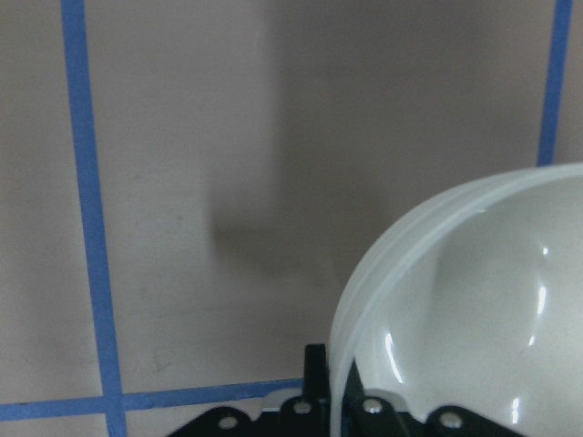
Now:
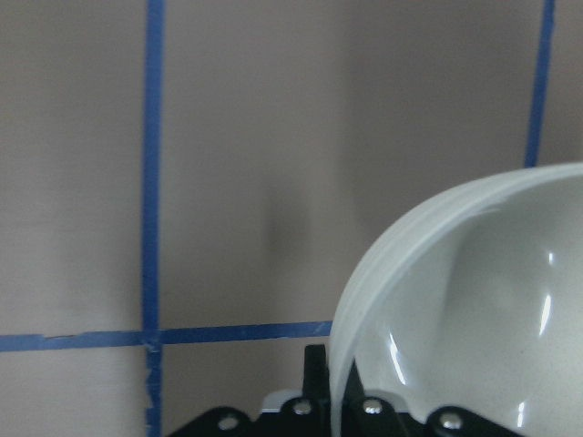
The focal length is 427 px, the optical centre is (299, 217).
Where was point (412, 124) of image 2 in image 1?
out of view
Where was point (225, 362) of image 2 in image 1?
hidden
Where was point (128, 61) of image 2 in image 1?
[528, 90]
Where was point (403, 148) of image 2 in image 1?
out of view
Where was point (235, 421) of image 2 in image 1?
on the gripper
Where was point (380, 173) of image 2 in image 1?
out of view
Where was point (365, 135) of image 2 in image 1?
out of view
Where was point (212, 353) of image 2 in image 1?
hidden
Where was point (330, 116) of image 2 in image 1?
out of view
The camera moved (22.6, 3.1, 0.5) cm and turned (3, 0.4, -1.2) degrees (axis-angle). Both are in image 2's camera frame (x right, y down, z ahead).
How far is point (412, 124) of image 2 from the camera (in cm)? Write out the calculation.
Match in image 1: out of view, so can't triangulate
Depth by eye ≈ 27.0 cm
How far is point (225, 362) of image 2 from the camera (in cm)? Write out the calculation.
Match in image 1: hidden, so can't triangulate
Depth by eye ≈ 28.0 cm
